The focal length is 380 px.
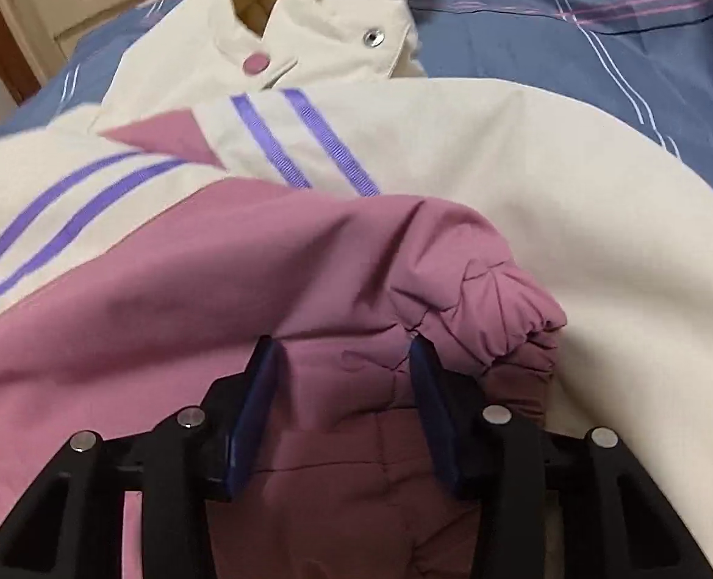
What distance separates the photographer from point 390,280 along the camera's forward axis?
0.11m

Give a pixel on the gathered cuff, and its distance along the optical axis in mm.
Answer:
(509,305), 99 mm

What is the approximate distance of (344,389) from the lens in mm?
110

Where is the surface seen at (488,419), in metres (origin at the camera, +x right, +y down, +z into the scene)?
(0.028, 0.028, 0.074)

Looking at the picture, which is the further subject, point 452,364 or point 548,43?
point 548,43

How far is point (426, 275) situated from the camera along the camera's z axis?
0.11 metres

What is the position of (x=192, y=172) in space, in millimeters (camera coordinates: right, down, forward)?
(-60, -42, 122)

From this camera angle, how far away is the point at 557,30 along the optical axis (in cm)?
27.6

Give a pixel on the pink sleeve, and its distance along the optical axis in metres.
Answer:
(290, 292), 0.108 metres

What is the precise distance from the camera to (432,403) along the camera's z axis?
0.09m

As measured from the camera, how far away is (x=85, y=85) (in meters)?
0.30

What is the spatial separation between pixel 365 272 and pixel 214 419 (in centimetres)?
5.9

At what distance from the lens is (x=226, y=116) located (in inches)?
5.66

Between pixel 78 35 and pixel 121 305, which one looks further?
pixel 78 35

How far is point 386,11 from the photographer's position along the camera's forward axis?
0.16m

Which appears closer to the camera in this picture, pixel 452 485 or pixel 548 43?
pixel 452 485

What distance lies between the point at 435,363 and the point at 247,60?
6.74 inches

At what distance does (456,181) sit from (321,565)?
5.08 inches
